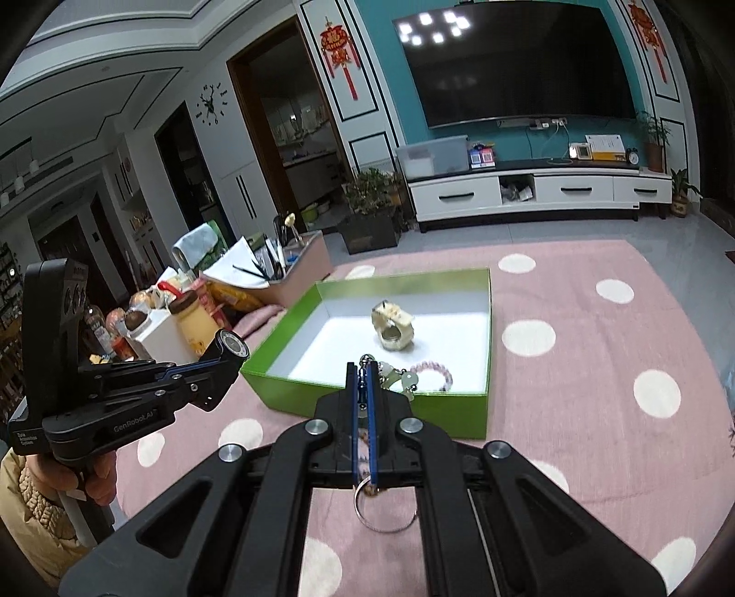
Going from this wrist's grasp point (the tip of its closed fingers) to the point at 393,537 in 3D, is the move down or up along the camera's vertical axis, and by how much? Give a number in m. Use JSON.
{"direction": "down", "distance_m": 0.162}

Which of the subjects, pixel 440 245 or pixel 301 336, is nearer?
pixel 301 336

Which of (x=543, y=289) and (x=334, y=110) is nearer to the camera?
(x=543, y=289)

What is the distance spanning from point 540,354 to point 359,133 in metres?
2.158

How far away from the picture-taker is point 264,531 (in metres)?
0.041

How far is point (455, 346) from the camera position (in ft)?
1.137

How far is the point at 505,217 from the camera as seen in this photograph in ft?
5.503

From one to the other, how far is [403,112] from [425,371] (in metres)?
2.062

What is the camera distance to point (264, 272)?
555mm

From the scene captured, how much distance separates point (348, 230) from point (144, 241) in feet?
11.270

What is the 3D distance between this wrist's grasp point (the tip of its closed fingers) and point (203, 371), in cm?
12.5

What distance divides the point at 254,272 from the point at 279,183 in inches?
95.60

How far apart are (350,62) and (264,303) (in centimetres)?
206.5

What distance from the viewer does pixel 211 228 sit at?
27.43 inches

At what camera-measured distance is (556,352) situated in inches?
10.87

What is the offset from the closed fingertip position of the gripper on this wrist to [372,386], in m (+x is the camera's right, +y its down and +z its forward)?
(0.002, -0.003, -0.024)

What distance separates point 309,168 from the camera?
3301mm

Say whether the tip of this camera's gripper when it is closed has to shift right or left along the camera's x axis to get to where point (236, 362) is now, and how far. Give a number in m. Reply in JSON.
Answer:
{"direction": "left", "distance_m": 0.099}

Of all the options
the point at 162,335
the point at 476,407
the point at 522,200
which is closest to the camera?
the point at 476,407

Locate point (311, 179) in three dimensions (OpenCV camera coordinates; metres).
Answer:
(-0.662, -1.509, 3.341)

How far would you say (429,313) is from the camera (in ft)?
1.358

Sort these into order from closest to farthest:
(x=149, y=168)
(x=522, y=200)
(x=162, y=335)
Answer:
(x=162, y=335) → (x=522, y=200) → (x=149, y=168)

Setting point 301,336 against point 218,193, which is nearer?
point 301,336

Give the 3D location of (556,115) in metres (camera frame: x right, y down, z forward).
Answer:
(1.320, -1.253, 1.280)

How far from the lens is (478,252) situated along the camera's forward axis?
21.13 inches

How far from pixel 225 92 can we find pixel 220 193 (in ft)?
3.863

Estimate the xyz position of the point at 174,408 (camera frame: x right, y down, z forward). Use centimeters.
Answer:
(-11.2, 6.5, 13.1)
